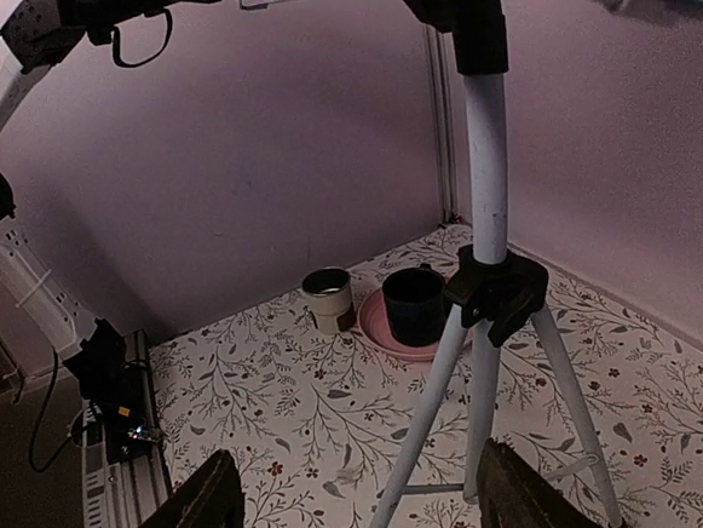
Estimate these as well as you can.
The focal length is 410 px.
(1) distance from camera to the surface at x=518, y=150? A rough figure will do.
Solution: About 71cm
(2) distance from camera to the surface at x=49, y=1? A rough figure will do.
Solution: About 25cm
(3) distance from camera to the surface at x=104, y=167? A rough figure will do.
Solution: About 60cm
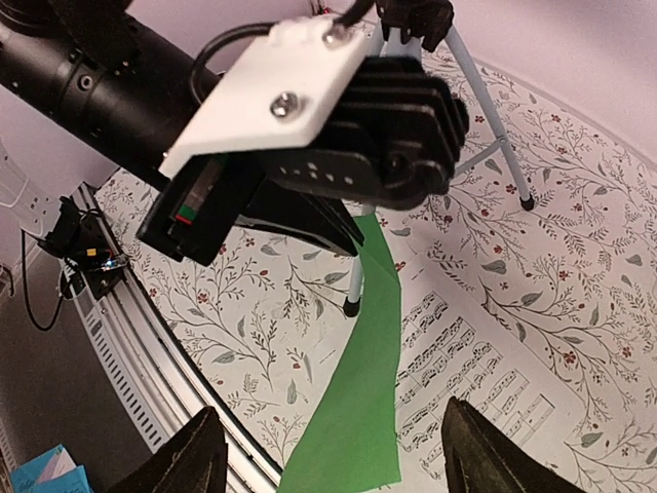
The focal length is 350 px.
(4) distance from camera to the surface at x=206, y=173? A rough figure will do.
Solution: About 11cm
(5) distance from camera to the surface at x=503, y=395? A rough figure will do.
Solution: About 34cm
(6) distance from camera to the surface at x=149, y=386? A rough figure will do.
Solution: About 41cm
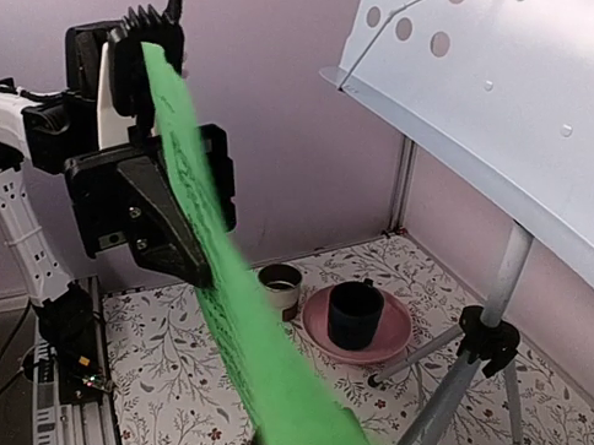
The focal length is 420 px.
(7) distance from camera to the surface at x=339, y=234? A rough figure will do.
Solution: About 103cm
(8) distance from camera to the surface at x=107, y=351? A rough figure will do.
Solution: About 64cm
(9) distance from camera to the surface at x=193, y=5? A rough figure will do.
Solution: About 63cm
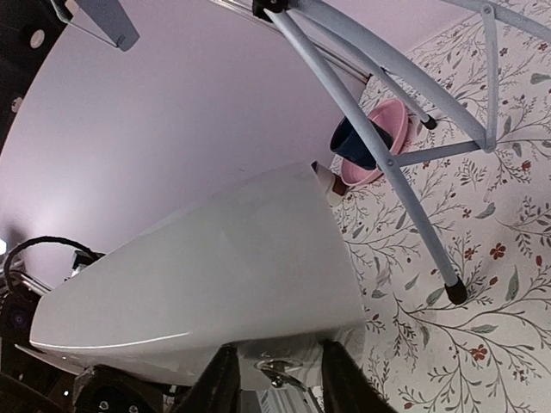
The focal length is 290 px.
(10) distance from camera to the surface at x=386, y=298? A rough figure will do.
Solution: About 35cm
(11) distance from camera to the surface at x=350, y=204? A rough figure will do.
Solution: About 56cm
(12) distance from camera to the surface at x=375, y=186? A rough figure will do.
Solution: About 50cm
